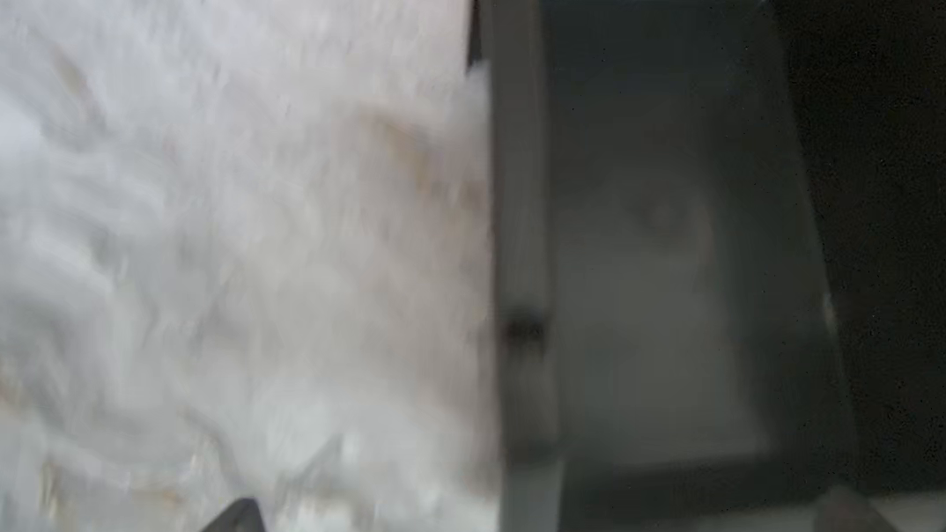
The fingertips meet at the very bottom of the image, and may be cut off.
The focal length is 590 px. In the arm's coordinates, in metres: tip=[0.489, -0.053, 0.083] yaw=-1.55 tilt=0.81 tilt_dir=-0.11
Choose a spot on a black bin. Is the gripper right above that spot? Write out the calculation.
Black bin: at (806, 288)
Going straight down, the gripper lands at: (533, 520)
Error right in the image ≈ 0.096 m
Error up in the image ≈ 0.050 m
Image right, in the arm's axes = (cos(yaw), sin(yaw)) = (cos(-1.55), sin(-1.55)) = (0.021, -1.000)
Image up, in the arm's axes = (-sin(yaw), cos(yaw)) = (1.000, 0.021)
Move = error right × image right + error up × image up = 0.096 × (0.021, -1.000) + 0.050 × (1.000, 0.021) = (0.052, -0.095) m
New position = tip + move = (0.489, -0.053) + (0.052, -0.095) = (0.541, -0.148) m
Distance to move = √(0.052² + (-0.095)²) = 0.108 m
Lined up (within 0.02 m)? 0.108 ≥ 0.02, so no
